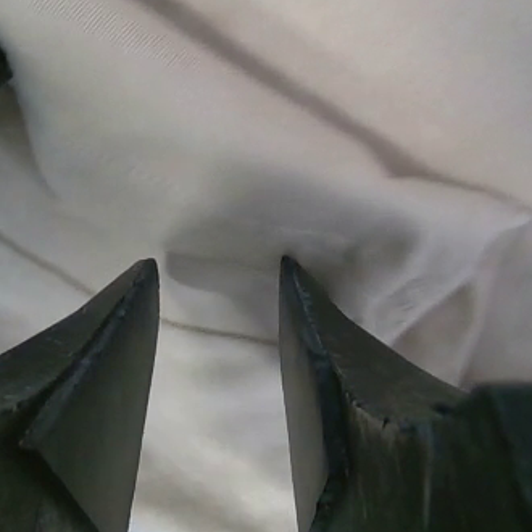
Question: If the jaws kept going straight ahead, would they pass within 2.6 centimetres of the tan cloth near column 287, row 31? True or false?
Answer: false

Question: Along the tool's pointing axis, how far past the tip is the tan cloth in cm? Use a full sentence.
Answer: To be level with the tan cloth, the gripper must still advance 3.9 centimetres.

